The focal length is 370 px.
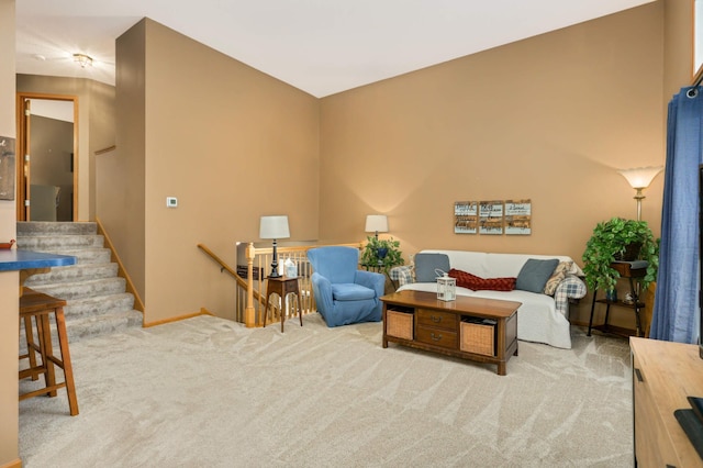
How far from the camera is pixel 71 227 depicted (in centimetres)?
500

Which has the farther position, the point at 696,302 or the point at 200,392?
the point at 200,392

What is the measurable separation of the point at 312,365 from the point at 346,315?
1284 mm

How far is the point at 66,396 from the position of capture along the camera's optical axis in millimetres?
2605

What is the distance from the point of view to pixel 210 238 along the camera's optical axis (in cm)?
510

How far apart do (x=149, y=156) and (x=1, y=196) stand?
8.68 ft

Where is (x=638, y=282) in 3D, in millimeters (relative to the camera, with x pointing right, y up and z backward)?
(3007, -512, -3906)

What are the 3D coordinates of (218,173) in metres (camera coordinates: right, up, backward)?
(-1.86, 0.85, -5.19)

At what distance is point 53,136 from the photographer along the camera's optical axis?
7406 mm

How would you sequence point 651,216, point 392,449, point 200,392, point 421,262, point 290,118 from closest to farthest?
1. point 392,449
2. point 200,392
3. point 651,216
4. point 421,262
5. point 290,118

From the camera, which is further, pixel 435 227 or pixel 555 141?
pixel 435 227

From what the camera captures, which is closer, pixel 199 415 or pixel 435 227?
pixel 199 415

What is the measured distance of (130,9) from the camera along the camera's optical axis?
13.8ft

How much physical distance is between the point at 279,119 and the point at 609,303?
17.1 ft

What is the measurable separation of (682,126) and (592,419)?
186 centimetres

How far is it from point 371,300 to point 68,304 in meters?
3.31

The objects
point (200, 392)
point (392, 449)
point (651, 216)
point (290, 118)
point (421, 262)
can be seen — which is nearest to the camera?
point (392, 449)

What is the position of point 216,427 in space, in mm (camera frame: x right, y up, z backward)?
(-797, -1149, -2211)

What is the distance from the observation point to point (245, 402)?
8.28 ft

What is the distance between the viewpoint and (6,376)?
68.7 inches

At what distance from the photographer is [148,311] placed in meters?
4.37

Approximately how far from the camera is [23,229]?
4672 mm

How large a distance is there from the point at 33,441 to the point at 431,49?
5.55 meters
